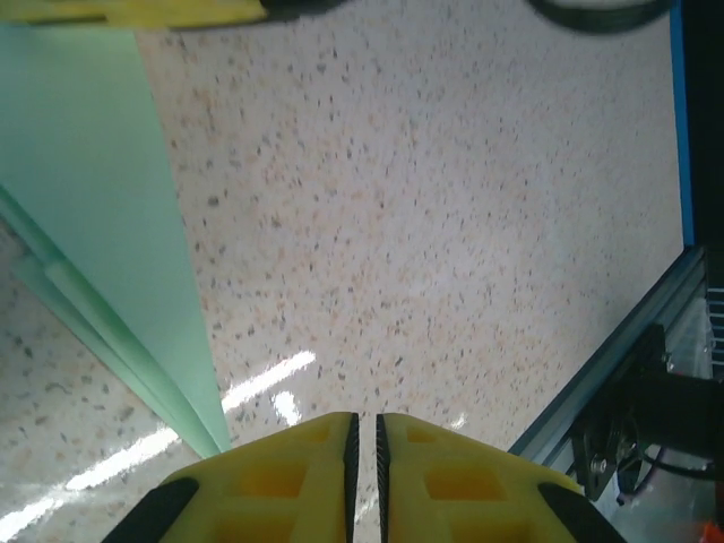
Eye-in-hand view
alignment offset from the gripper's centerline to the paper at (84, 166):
left 8.0 centimeters, up 4.3 centimeters
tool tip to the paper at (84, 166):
10.5 centimeters
